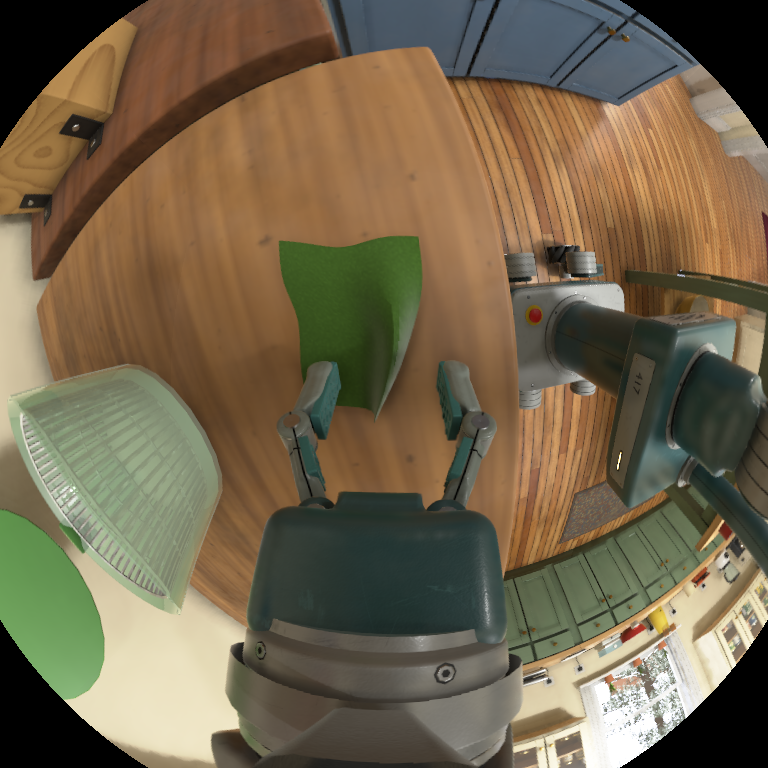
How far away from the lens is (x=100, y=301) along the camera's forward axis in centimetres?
14.3

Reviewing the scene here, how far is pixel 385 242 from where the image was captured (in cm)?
13.1

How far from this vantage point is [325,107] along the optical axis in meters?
0.10

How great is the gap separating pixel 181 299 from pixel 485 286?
0.649ft

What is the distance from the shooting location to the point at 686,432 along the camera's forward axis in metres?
0.18

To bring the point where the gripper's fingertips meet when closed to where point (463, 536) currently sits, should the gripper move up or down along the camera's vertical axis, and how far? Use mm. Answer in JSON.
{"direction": "down", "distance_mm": 32}

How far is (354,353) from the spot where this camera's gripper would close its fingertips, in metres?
0.04

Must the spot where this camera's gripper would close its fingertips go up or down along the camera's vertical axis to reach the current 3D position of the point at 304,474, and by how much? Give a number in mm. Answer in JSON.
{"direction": "down", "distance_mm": 28}

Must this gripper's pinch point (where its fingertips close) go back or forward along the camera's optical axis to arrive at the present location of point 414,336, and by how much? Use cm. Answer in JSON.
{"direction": "forward", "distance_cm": 3.2}

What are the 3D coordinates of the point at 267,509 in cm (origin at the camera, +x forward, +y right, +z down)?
(21.1, -10.5, 11.3)

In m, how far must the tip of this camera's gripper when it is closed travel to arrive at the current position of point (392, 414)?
0.05

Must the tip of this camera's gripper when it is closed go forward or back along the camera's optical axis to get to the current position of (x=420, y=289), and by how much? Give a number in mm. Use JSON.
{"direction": "forward", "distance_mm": 21}

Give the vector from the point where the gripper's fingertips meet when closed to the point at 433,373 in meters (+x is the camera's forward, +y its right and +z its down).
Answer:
(0.039, 0.028, -0.007)

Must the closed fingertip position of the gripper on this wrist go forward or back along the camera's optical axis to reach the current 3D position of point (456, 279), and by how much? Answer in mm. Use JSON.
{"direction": "forward", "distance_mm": 19}

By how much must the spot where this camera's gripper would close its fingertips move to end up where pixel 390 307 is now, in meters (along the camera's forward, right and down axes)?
(0.013, 0.002, -0.039)

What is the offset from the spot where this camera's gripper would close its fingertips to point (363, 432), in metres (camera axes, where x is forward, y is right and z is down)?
(0.056, -0.015, 0.031)

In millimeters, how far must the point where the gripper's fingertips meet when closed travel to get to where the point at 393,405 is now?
50

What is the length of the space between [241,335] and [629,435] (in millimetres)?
451

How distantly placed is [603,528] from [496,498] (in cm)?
245.0

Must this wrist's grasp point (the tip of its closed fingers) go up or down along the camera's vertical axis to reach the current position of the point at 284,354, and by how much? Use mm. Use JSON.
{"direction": "up", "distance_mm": 19}
